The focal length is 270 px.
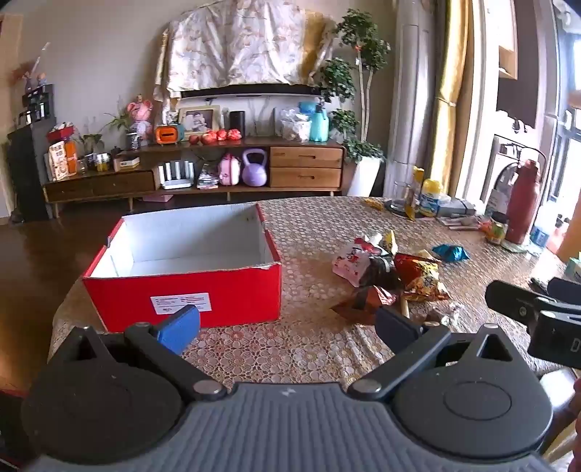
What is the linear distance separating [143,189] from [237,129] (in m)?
0.824

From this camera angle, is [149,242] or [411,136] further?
[411,136]

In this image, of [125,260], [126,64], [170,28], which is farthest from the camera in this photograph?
[126,64]

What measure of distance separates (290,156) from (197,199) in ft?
2.680

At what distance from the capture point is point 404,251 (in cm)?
58.9

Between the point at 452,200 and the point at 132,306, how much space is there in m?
0.917

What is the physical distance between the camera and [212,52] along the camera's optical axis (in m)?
1.560

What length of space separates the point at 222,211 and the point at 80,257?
4.793 feet

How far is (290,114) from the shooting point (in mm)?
1727

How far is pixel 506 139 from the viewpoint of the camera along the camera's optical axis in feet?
4.753

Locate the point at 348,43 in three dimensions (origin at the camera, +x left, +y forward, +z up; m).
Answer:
(-0.425, 1.487, 1.385)

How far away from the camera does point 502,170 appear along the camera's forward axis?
61.10 inches

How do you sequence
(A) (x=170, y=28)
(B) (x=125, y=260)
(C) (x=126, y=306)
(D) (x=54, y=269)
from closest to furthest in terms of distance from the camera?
1. (C) (x=126, y=306)
2. (B) (x=125, y=260)
3. (D) (x=54, y=269)
4. (A) (x=170, y=28)

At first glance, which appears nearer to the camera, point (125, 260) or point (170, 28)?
point (125, 260)

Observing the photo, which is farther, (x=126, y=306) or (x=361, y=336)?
(x=361, y=336)

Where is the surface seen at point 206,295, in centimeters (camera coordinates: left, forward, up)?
(10.7, 34.3, -7.0)

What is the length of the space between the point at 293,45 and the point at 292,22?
0.187 m

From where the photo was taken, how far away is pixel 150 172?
1.722m

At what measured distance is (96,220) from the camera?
1.742 metres

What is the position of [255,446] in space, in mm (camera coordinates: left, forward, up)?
(6, 42, -40)

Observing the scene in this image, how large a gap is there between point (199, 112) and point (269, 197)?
892 mm

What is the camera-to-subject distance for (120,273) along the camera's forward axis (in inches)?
16.81

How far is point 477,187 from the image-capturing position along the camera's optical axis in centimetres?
163.3
